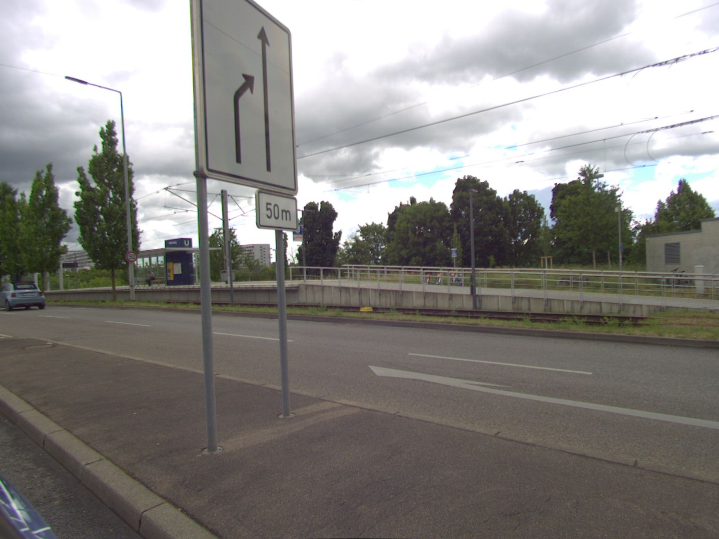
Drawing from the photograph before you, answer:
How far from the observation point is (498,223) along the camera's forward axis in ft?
145

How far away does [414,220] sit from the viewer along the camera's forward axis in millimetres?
44084

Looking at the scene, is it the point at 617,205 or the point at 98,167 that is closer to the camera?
the point at 98,167

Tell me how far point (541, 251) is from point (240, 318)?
33613 millimetres

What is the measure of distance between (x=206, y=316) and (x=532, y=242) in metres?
36.2

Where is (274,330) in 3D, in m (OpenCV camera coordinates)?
(-2.29, 1.61, 12.19)

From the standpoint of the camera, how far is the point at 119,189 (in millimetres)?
25964

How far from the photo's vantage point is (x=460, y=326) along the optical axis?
11119 mm

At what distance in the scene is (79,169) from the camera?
1047 inches

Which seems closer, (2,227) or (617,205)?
(617,205)

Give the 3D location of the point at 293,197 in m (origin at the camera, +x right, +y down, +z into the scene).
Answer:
(-0.63, -0.67, 4.29)

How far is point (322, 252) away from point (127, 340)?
48.3 meters

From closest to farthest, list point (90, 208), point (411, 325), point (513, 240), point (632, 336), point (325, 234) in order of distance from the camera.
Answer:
1. point (632, 336)
2. point (411, 325)
3. point (90, 208)
4. point (513, 240)
5. point (325, 234)

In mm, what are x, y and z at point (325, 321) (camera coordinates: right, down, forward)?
(-1031, 1548, 13778)

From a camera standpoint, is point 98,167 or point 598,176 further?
point 598,176

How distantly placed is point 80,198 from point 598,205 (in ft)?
107

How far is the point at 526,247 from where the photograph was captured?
1789 inches

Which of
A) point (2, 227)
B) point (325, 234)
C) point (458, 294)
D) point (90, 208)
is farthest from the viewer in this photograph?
point (325, 234)

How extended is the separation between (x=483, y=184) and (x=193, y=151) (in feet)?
147

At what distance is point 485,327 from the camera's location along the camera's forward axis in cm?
1069

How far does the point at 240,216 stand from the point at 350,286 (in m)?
13.1

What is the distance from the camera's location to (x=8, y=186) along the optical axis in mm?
39524

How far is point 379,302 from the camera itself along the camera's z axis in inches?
824
